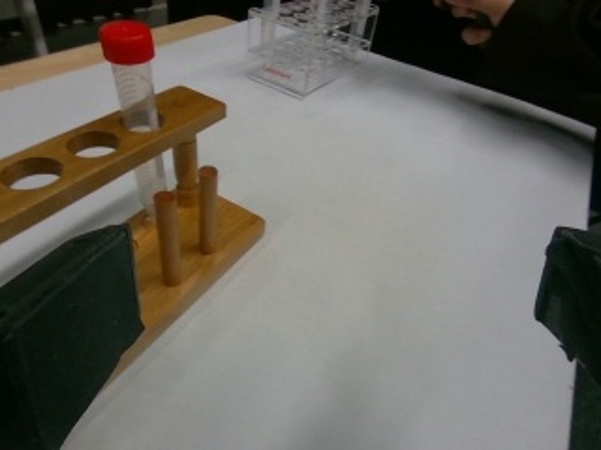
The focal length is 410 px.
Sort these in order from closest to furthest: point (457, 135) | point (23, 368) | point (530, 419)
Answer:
1. point (23, 368)
2. point (530, 419)
3. point (457, 135)

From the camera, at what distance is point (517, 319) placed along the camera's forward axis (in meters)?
0.250

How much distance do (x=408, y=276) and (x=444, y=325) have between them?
0.129 feet

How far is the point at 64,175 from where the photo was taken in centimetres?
16.6

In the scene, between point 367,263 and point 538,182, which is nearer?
point 367,263

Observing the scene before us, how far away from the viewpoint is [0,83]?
0.424 m

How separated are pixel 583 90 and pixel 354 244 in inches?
11.60

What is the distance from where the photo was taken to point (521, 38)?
39.2 cm

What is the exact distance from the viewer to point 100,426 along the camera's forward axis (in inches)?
6.98

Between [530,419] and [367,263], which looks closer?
[530,419]

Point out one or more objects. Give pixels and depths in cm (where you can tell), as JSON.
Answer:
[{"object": "clear rack", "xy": [308, 47]}, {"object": "single red-capped tube", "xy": [136, 104], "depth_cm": 18.7}]

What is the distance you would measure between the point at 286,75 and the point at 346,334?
31.5 cm

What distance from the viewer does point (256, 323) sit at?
0.743ft

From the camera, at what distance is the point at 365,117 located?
17.05 inches

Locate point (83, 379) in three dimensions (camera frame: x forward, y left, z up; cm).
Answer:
(7.0, 3.8, -2.7)

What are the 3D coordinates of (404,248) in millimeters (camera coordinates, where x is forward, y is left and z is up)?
(288, -73, -17)

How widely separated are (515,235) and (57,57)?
1.762ft

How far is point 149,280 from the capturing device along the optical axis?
8.66 inches
